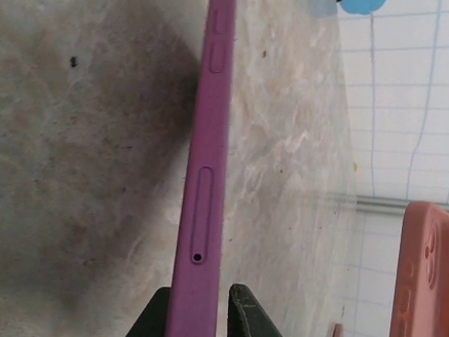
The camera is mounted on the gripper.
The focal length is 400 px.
Right now, the purple phone at (x=204, y=178) is 3 cm from the gripper tips.
